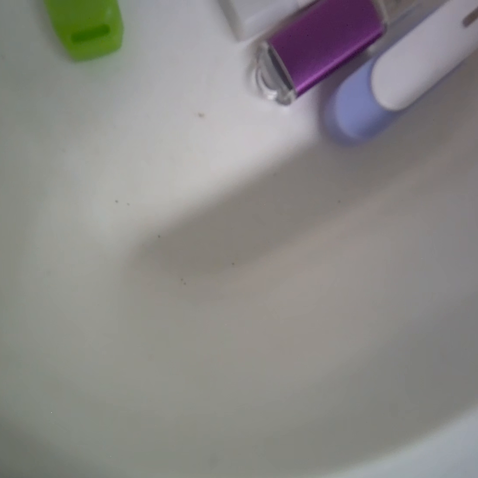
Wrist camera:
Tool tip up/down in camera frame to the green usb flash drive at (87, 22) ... Up
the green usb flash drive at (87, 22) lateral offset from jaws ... Left by 0.031 m
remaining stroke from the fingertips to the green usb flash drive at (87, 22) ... 0.030 m
